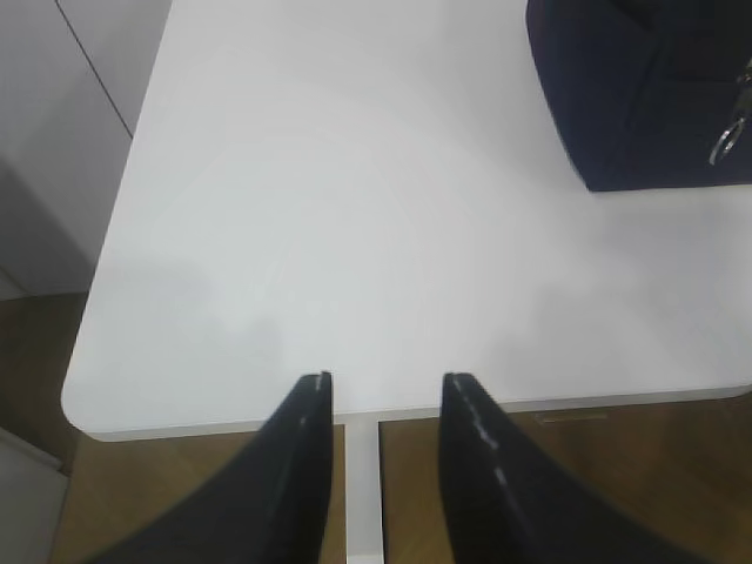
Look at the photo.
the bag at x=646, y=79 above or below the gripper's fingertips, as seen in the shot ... Above
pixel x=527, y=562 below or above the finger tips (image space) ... Below
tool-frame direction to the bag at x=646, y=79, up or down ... Up
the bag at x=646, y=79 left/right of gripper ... Right
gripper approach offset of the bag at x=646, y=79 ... 9.7 inches
